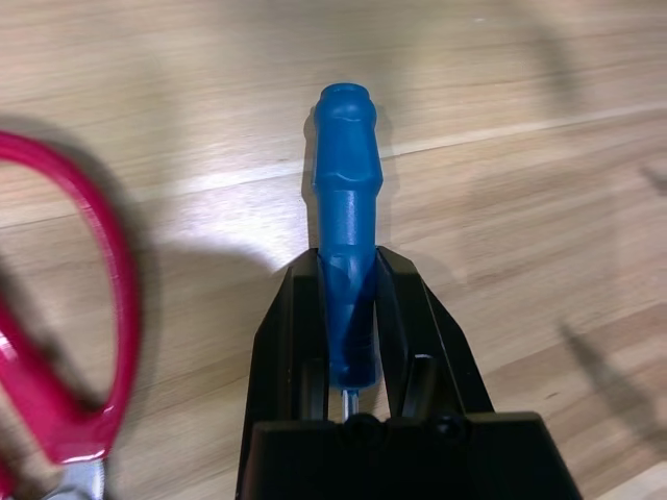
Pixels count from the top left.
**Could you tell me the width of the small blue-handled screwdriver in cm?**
Around 1.6 cm across.

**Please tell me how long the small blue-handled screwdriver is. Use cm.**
It comes to about 9.2 cm.

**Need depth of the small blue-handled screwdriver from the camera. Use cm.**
It's roughly 11.7 cm from the lens.

